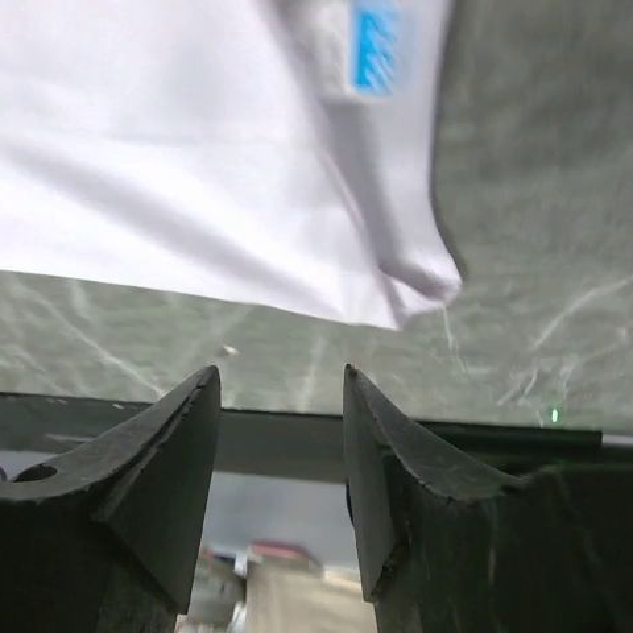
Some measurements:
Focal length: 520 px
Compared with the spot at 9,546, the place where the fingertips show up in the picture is higher.
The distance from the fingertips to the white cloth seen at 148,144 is 9.2 centimetres.
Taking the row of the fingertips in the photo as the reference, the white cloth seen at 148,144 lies above it.
